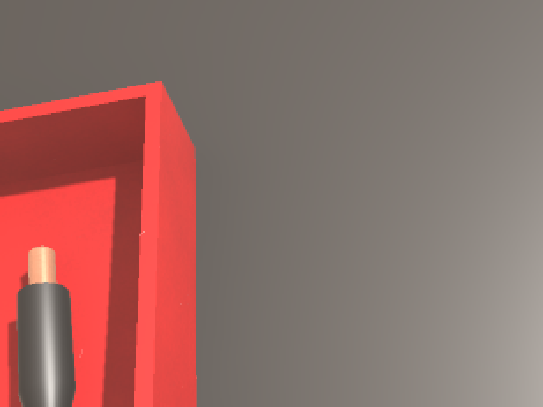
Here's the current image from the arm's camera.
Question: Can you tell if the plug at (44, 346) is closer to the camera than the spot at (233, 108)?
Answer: Yes

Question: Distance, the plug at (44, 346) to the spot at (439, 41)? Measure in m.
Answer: It's about 0.11 m.

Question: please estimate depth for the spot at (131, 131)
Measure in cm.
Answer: Depth: 17 cm.

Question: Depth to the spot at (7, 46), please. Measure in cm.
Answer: I'd estimate 22 cm.

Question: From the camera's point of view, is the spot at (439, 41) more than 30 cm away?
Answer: No

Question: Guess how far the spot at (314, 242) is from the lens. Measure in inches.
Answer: Around 6 in.

